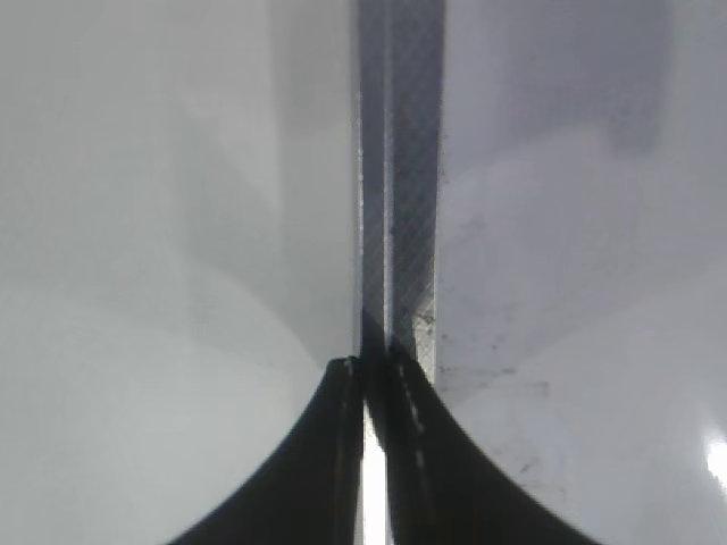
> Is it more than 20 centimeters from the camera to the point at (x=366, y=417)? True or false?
false
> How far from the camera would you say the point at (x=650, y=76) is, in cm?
About 11.2 centimeters from the camera.
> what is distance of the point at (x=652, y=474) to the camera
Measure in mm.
The camera is 139 millimeters from the point at (x=652, y=474).
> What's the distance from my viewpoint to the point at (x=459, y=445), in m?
The depth is 0.084 meters.
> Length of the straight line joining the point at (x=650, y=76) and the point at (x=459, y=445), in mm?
I'd say 82 millimeters.
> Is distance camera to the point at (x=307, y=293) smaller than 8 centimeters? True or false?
false
